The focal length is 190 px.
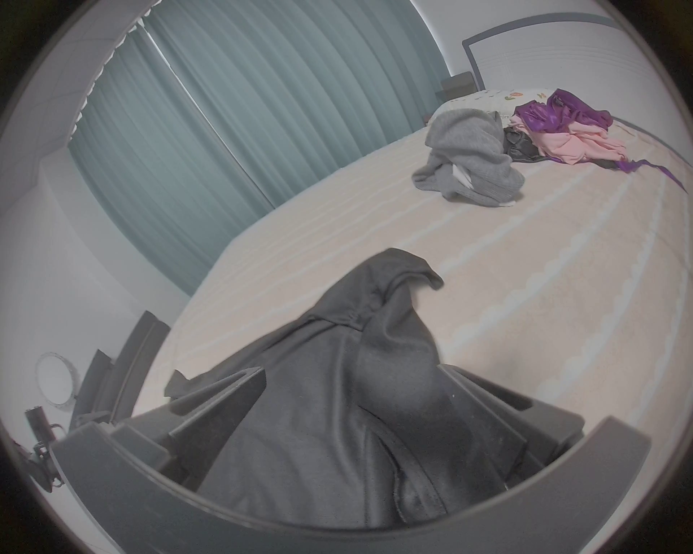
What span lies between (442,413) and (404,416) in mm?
28

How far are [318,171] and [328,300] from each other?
1.321 m

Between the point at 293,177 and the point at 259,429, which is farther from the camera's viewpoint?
the point at 293,177

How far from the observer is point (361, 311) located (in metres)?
0.183

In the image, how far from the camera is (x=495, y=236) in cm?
18.0

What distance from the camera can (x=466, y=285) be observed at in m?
0.163

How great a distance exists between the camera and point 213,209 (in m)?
1.309

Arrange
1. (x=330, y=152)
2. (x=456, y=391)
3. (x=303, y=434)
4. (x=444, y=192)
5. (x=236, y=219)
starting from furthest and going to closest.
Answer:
1. (x=236, y=219)
2. (x=330, y=152)
3. (x=444, y=192)
4. (x=303, y=434)
5. (x=456, y=391)

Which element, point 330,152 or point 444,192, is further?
point 330,152

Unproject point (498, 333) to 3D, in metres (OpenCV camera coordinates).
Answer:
(0.122, 0.045, 0.120)

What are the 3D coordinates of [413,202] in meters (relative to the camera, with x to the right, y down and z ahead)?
(0.123, -0.135, 0.315)

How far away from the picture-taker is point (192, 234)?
1.418 metres

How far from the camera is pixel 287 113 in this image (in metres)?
0.965

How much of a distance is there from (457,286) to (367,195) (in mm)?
361

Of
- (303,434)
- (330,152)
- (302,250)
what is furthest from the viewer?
(330,152)

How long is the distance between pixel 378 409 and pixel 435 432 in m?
0.046

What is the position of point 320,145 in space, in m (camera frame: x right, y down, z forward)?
(-0.177, -0.916, 1.134)

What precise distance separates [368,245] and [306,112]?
1.287 metres

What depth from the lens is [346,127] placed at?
3.508 ft

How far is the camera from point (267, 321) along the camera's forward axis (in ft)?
0.934

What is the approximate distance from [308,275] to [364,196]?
273 mm

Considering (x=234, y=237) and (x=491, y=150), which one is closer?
(x=491, y=150)

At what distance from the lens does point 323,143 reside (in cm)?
112.3
